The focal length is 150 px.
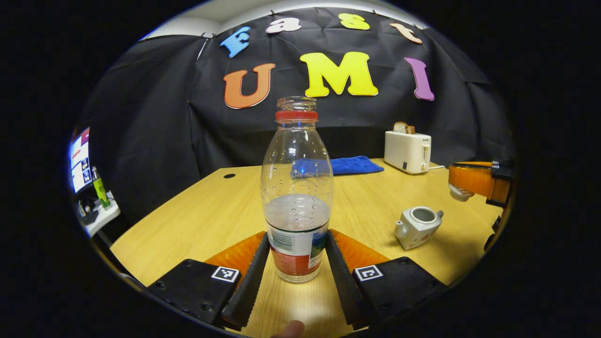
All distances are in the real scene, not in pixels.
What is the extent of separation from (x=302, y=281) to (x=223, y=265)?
0.106m

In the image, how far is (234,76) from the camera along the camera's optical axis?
1.882 feet

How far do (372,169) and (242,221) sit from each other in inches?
17.58

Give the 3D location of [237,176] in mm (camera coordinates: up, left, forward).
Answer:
(-16, 250, 564)

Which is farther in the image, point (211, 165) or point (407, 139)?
point (211, 165)

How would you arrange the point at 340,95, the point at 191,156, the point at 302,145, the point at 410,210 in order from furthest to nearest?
the point at 191,156
the point at 340,95
the point at 410,210
the point at 302,145

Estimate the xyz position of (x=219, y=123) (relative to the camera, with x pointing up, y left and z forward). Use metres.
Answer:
(0.288, 0.409, 0.654)

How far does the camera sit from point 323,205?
105 mm

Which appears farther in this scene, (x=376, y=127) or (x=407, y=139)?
(x=376, y=127)

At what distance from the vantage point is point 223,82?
0.589 meters

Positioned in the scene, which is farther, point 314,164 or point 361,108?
point 361,108

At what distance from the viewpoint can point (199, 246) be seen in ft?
0.608

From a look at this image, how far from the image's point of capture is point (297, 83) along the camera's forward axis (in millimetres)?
570

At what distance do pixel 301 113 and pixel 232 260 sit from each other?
5.08 inches

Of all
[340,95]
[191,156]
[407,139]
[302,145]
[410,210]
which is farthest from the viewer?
[191,156]

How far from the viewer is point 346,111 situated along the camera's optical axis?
1.953 feet

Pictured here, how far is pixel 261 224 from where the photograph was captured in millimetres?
260

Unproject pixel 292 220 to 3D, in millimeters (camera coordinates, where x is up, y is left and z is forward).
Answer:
(-38, 5, 101)

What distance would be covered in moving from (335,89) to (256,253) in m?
0.709

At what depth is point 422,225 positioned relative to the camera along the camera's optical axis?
5.32 inches

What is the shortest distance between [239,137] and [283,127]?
0.658 meters

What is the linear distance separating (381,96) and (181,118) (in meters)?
1.055

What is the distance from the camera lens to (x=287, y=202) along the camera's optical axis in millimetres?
98
